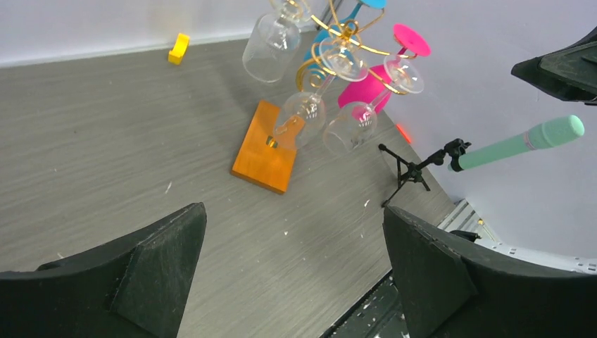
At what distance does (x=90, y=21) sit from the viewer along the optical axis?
0.580m

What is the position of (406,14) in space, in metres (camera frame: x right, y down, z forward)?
(0.298, -0.428, 0.832)

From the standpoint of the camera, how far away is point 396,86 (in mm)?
411

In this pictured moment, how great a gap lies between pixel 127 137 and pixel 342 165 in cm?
47.8

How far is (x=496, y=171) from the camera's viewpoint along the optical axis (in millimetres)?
806

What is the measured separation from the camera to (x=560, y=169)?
698 mm

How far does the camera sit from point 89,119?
1.835 ft

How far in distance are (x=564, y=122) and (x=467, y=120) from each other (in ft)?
1.188

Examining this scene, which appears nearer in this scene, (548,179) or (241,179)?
(241,179)

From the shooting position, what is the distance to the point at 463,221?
2.798ft

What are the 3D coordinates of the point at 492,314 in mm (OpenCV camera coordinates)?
(42, 31, 65)

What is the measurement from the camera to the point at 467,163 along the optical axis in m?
0.620

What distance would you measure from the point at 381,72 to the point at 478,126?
1.405ft

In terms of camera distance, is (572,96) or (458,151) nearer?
(572,96)

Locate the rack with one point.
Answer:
(343, 42)

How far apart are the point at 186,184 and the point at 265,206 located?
0.159 metres

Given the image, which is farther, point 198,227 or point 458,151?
point 458,151

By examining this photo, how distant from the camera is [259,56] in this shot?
43.4 cm
